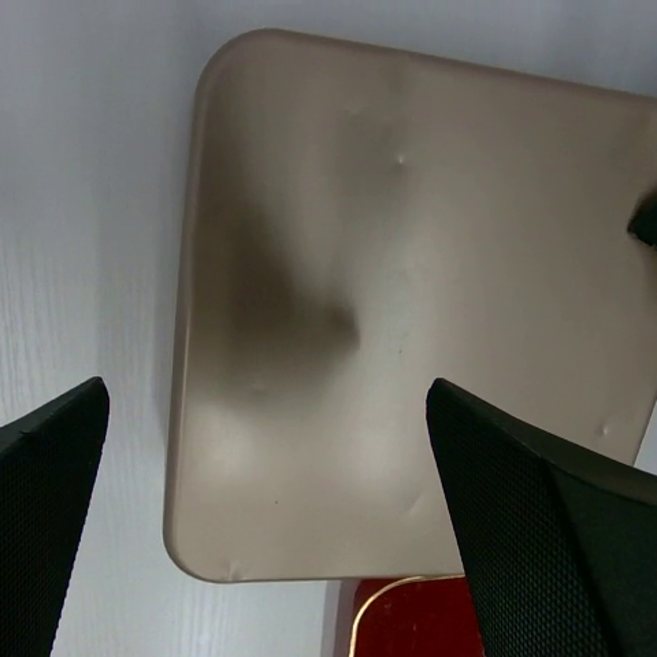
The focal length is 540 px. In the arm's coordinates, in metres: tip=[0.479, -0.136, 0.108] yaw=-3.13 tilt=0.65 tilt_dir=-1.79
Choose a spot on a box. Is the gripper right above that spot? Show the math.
Box: at (415, 274)
Going straight down, the gripper lands at: (254, 370)
Gap right in the image ≈ 0.052 m
Gap up in the image ≈ 0.029 m
Image right, in the arm's axes = (cos(yaw), sin(yaw)) = (cos(-3.13), sin(-3.13)) = (-1.000, -0.012)
Image up, in the arm's axes = (-sin(yaw), cos(yaw)) = (0.012, -1.000)
Move = gap right × image right + gap up × image up = 0.052 × (-1.000, -0.012) + 0.029 × (0.012, -1.000) = (-0.052, -0.030) m
Goal = tip + move = (0.479, -0.136) + (-0.052, -0.030) = (0.427, -0.166) m
Distance to move = √((-0.052)² + (-0.030)²) = 0.060 m
Lined up (within 0.02 m)? 0.060 ≥ 0.02, so no
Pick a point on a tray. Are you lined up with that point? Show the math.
Tray: at (400, 623)
Going straight down, the gripper lands at: (254, 370)
Gap right in the image ≈ 0.092 m
Gap up in the image ≈ -0.179 m
Image right, in the arm's axes = (cos(yaw), sin(yaw)) = (cos(-3.13), sin(-3.13)) = (-1.000, -0.012)
Image up, in the arm's axes = (-sin(yaw), cos(yaw)) = (0.012, -1.000)
Move = gap right × image right + gap up × image up = 0.092 × (-1.000, -0.012) + (-0.179) × (0.012, -1.000) = (-0.094, 0.178) m
Goal = tip + move = (0.479, -0.136) + (-0.094, 0.178) = (0.385, 0.042) m
Distance to move = √((-0.094)² + 0.178²) = 0.201 m
Lined up (within 0.02 m)? 0.201 ≥ 0.02, so no
